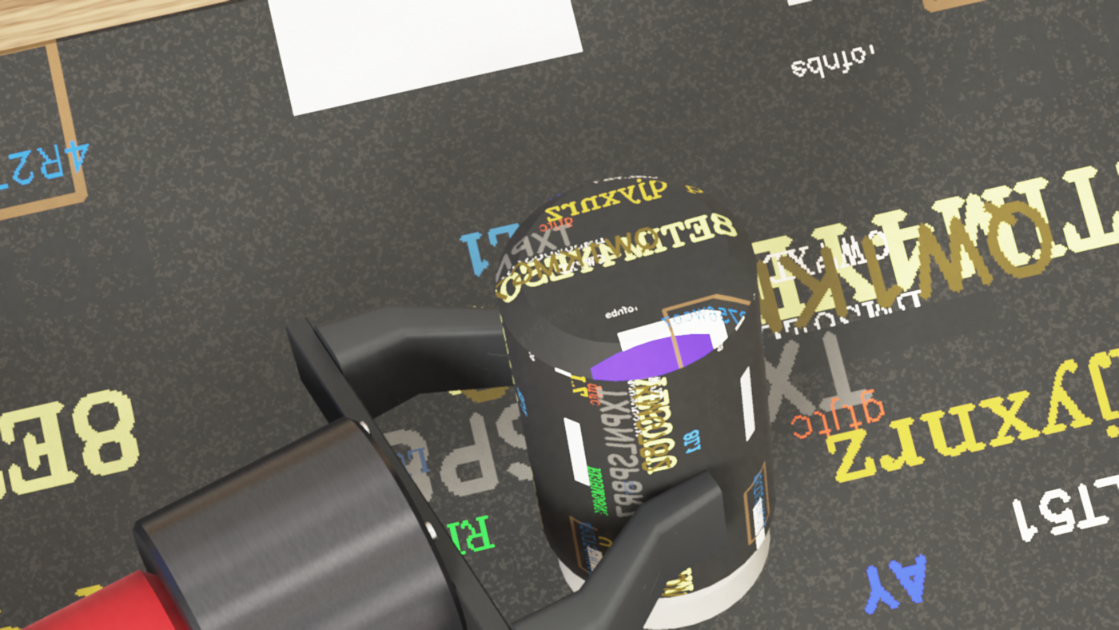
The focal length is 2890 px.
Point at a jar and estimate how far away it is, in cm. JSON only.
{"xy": [641, 375], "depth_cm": 64.6}
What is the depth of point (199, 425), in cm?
81.3
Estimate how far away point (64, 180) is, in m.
0.828
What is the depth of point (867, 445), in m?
0.813
